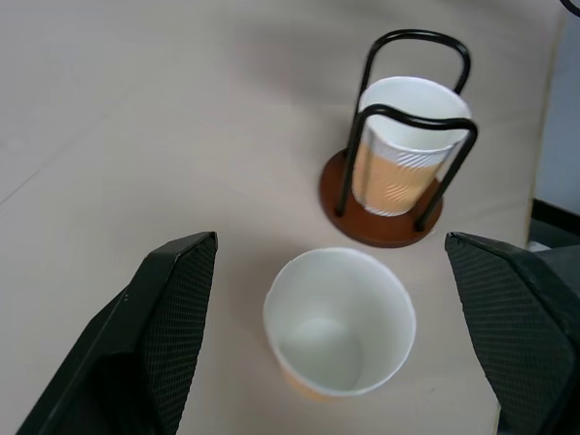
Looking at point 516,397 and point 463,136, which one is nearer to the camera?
point 516,397

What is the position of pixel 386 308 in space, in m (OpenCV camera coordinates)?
(0.054, 0.051, 0.214)

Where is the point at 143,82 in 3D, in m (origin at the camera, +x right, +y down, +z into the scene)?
(-0.155, -0.143, 0.403)

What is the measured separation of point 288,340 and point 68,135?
28.0 cm

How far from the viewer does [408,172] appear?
0.845ft

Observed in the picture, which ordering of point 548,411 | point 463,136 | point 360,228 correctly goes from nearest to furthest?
point 548,411 < point 463,136 < point 360,228

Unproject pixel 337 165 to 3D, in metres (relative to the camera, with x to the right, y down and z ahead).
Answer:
(0.042, -0.046, 0.339)

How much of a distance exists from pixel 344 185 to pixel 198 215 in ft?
0.400

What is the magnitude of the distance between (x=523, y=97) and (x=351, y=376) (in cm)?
34.8

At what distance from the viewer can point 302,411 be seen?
239 mm

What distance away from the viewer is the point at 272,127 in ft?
1.227

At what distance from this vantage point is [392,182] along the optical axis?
271 mm

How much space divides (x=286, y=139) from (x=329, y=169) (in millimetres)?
58

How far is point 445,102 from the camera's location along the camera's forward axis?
0.261 metres

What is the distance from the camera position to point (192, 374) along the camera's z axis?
84 millimetres

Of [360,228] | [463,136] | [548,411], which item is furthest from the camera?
[360,228]

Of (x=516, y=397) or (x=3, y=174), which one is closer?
(x=516, y=397)

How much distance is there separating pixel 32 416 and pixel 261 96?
375 mm

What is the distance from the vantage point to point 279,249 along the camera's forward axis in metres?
0.302

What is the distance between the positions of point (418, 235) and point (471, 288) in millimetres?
221

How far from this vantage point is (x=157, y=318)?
0.066 m

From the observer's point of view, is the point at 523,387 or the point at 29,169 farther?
the point at 29,169

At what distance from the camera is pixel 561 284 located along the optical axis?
7.0cm
